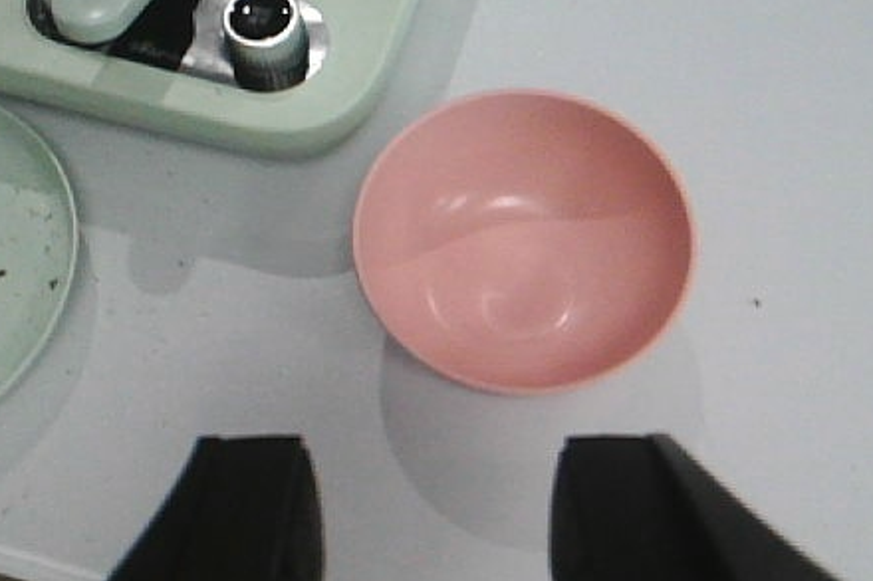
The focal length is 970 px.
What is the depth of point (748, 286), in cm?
43.2
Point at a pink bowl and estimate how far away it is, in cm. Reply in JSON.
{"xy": [522, 225], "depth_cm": 42.8}
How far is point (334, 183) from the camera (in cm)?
45.8
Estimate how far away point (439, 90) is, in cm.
47.9
